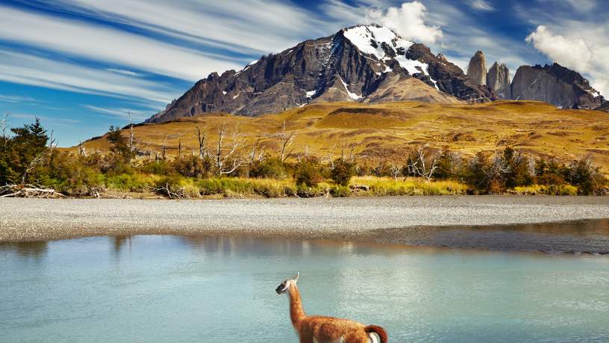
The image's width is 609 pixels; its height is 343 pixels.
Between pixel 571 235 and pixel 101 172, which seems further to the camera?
pixel 101 172

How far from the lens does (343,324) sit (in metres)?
6.34

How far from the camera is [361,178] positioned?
4506cm

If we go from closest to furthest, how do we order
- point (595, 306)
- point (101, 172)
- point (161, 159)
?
point (595, 306) < point (101, 172) < point (161, 159)

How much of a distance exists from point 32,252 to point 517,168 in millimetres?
40091

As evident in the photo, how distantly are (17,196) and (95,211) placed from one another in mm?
9099

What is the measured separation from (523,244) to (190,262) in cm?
1135

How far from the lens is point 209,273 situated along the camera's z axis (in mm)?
13555

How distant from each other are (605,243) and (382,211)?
38.4 ft

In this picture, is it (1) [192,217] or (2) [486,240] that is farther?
(1) [192,217]

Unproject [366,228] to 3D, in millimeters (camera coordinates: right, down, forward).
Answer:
(2581, 2378, 21719)

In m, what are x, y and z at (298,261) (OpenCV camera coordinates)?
(-0.16, 2.63, 15.09)

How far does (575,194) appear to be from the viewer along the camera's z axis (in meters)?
43.8

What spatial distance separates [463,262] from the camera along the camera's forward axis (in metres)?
15.2

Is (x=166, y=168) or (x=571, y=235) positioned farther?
(x=166, y=168)

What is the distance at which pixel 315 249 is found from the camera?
17125 mm

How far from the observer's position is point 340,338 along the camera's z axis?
6.23 m

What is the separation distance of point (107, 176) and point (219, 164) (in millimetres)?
8531

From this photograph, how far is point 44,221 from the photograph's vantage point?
835 inches

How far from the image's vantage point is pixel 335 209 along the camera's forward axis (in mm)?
28641

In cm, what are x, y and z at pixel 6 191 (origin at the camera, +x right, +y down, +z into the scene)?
(-1825, 123, 3172)

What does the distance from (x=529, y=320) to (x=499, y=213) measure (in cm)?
1921

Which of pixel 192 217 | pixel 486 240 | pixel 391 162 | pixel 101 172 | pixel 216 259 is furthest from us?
pixel 391 162
